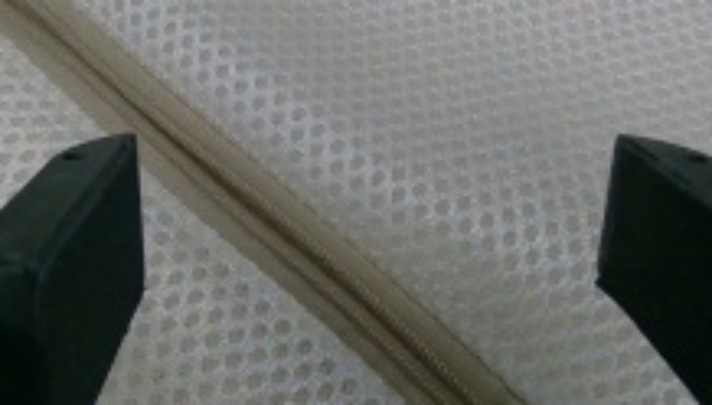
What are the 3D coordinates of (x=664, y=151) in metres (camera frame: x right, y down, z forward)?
(0.039, -0.007, 0.092)

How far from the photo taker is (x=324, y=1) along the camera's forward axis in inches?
5.89

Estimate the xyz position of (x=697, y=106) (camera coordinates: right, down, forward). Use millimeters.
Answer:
(70, -20, 149)

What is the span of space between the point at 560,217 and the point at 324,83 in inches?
2.05

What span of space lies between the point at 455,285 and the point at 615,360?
0.029 m

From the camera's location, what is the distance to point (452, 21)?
0.151 meters

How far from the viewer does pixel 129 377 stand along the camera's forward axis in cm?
12.5

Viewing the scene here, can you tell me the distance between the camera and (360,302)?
132 millimetres

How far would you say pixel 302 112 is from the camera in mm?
138

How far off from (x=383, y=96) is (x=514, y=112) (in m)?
0.027

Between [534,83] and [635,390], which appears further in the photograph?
[534,83]

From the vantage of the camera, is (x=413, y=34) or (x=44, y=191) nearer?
(x=44, y=191)

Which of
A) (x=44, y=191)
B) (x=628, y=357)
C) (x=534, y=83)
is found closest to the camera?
(x=44, y=191)

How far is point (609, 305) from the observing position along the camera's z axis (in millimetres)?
130

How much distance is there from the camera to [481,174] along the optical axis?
0.456 ft

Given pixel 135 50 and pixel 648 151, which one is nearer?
pixel 648 151

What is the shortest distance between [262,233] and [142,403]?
3.6cm

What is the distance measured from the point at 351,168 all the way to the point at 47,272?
7.7 cm

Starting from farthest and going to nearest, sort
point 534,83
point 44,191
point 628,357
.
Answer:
point 534,83 → point 628,357 → point 44,191

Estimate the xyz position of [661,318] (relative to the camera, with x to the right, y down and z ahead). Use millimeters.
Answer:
(37, 14, 90)

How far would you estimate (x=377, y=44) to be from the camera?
0.484ft

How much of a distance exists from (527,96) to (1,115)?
0.347 feet

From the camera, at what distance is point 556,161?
14.2 centimetres
